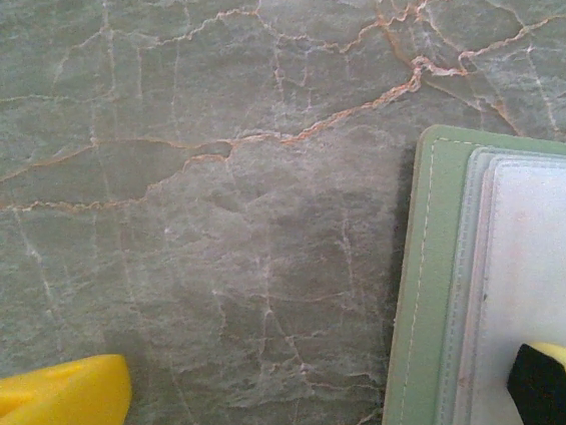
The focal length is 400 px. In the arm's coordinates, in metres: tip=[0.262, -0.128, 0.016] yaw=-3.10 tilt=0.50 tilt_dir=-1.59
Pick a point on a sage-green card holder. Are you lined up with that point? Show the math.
Sage-green card holder: pixel (422, 420)
Spot straight below the gripper: (320, 353)
Error right in the image ≈ 0.025 m
Error up in the image ≈ -0.017 m
Image right, in the arm's axes = (cos(yaw), sin(yaw)) = (cos(-3.10), sin(-3.10)) = (-0.999, -0.042)
Image up, in the arm's axes = (-sin(yaw), cos(yaw)) = (0.042, -0.999)
Move = error right · image right + error up · image up = 0.025 · (-0.999, -0.042) + (-0.017) · (0.042, -0.999) = (-0.026, 0.016) m
New position = tip + move = (0.262, -0.128) + (-0.026, 0.016) = (0.236, -0.112) m
Length of the move = √((-0.026)² + 0.016²) = 0.031 m
Lined up (within 0.02 m)? 0.031 ≥ 0.02, so no
